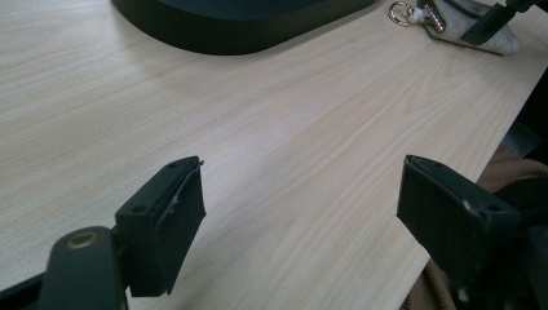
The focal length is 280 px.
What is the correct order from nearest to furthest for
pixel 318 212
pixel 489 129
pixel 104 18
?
pixel 318 212 < pixel 104 18 < pixel 489 129

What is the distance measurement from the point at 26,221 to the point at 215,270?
8.4 cm

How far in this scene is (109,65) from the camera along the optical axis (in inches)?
6.66

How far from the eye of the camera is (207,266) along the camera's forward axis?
0.131 m

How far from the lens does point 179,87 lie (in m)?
0.175

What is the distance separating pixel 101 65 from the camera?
16.7 cm

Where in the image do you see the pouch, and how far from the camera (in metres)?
(502,41), 0.298 metres

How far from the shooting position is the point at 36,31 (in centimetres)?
16.6

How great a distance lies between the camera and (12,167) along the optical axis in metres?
0.129

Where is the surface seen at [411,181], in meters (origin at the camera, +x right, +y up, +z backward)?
(0.044, -0.008, -0.089)

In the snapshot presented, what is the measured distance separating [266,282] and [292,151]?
3.02 inches

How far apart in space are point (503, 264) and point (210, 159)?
0.131 metres

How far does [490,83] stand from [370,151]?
7.45 inches

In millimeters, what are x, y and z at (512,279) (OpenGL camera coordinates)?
(54, -28, -63)

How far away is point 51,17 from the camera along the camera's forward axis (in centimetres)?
17.4

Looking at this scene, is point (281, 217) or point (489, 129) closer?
point (281, 217)

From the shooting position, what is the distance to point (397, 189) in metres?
0.183

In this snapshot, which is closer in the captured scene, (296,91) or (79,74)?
(79,74)
